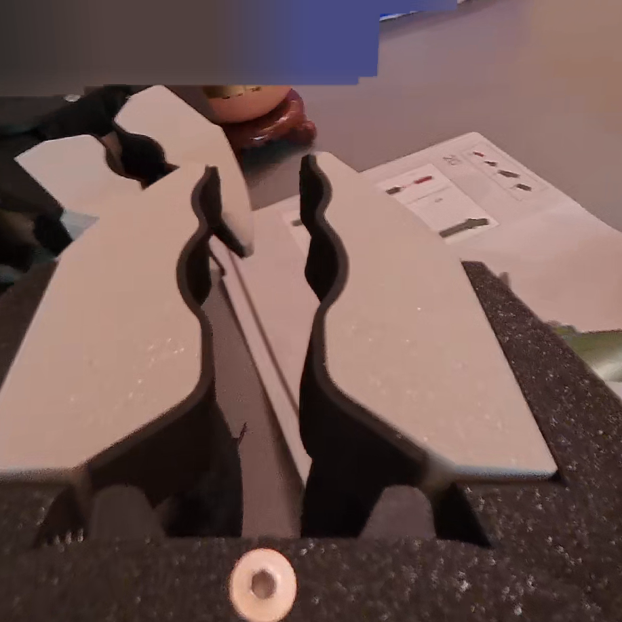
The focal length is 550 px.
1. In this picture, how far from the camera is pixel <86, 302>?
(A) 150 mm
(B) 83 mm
B
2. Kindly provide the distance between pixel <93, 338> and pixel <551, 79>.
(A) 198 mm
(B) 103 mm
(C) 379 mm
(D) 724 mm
C
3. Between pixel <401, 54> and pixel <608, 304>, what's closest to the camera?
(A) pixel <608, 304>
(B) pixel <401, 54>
A
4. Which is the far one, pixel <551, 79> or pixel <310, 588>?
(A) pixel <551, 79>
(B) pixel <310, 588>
A
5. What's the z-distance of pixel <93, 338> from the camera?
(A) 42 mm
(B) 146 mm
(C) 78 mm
C
